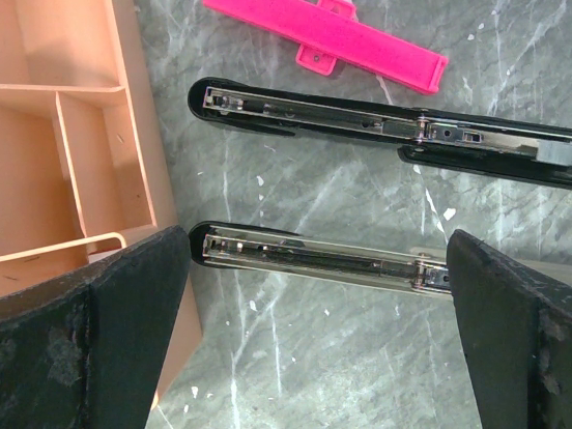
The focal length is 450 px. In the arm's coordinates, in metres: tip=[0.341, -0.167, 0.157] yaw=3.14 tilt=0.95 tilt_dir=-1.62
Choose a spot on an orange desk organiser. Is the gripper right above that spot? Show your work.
Orange desk organiser: pixel (37, 113)
Where the gripper would land: (312, 222)
Error right in the image ≈ -0.160 m
Error up in the image ≈ 0.062 m
Image right, in the arm's axes = (cos(yaw), sin(yaw)) = (cos(3.14), sin(3.14)) = (-1.000, 0.002)
Image up, in the arm's axes = (-sin(yaw), cos(yaw)) = (-0.002, -1.000)
Move = error right * image right + error up * image up = -0.160 * (-1.000, 0.002) + 0.062 * (-0.002, -1.000) = (0.160, -0.062) m
New position = tip + move = (0.341, -0.167) + (0.160, -0.062) = (0.501, -0.229) m
Length of the move = sqrt(0.160^2 + (-0.062)^2) = 0.172 m
Lined up (within 0.02 m)? 0.172 >= 0.02, so no
